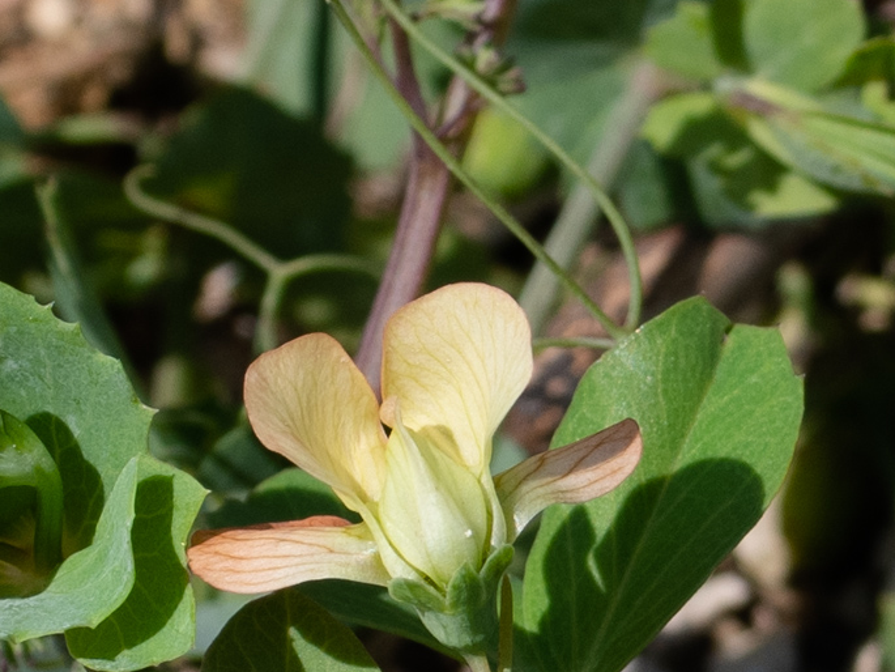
If you stretched a string from the green leaflet near (668, 496) straight to the pale yellow pea flower near (408, 450), how long would it be? Use a full sentence.
A string stretched from the green leaflet near (668, 496) to the pale yellow pea flower near (408, 450) would measure 1.5 cm.
The length of the pale yellow pea flower is what? Use a full sentence.
Judging from the image, the pale yellow pea flower is about 1.8 cm long.
